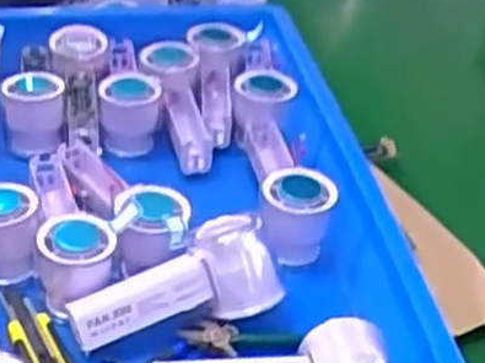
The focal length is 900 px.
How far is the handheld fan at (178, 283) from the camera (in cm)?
59.8
